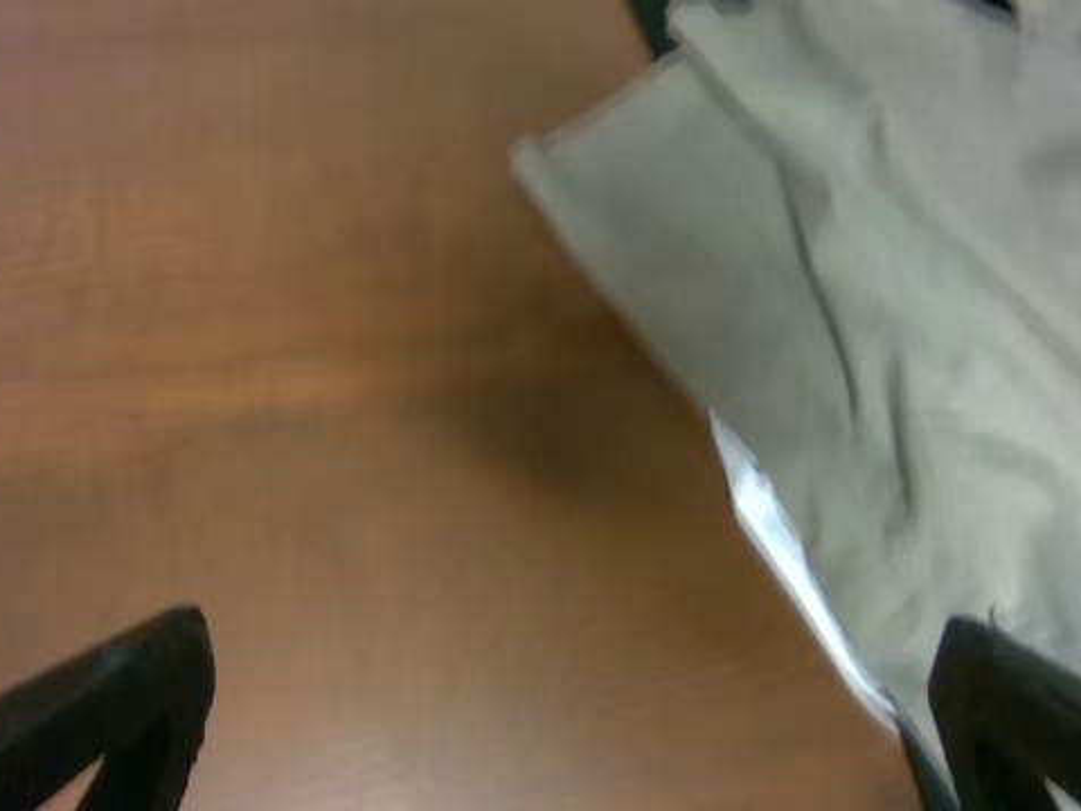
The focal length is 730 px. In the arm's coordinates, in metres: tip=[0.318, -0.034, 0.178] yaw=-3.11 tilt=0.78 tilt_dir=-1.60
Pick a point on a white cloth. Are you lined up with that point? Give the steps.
White cloth: at (922, 215)
Going straight down, the gripper lands at: (544, 671)
Offset right in the picture ~ 0.151 m
Offset up in the picture ~ 0.176 m
Picture right, in the arm's axes = (cos(yaw), sin(yaw)) = (cos(-3.11), sin(-3.11)) = (-1.000, -0.032)
Picture up, in the arm's axes = (-sin(yaw), cos(yaw)) = (0.032, -1.000)
Move = offset right * picture right + offset up * picture up = 0.151 * (-1.000, -0.032) + 0.176 * (0.032, -1.000) = (-0.145, -0.181) m
New position = tip + move = (0.318, -0.034) + (-0.145, -0.181) = (0.173, -0.215) m
Distance to move = sqrt((-0.145)**2 + (-0.181)**2) = 0.232 m
Lined up (within 0.02 m)? 0.232 >= 0.02, so no
